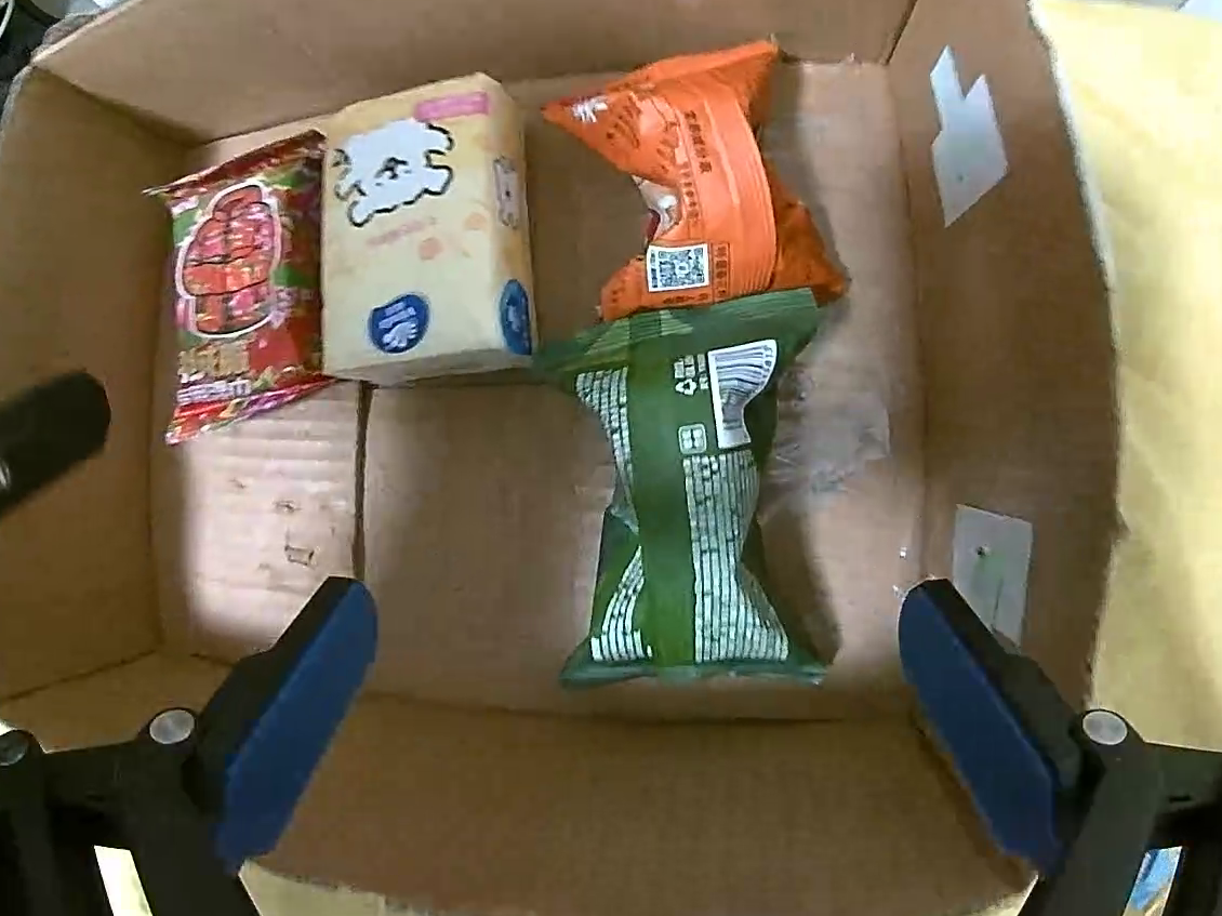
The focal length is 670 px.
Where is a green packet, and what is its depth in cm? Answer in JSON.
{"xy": [679, 388], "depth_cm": 17.0}
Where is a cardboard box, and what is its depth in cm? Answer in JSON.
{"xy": [487, 793], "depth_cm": 16.4}
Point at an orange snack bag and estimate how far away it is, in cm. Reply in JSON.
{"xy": [727, 231], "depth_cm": 17.7}
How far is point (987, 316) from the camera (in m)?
0.16
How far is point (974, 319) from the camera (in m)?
0.17
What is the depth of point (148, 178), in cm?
24.0
